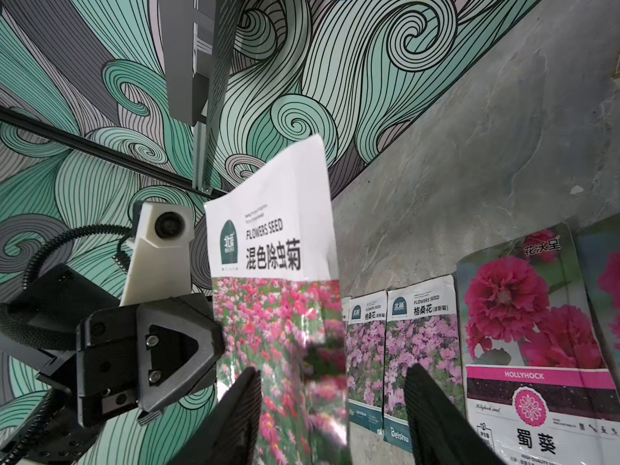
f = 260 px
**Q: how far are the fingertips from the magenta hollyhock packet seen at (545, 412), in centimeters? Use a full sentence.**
The gap from the gripper tips to the magenta hollyhock packet seen at (545, 412) is around 20.0cm.

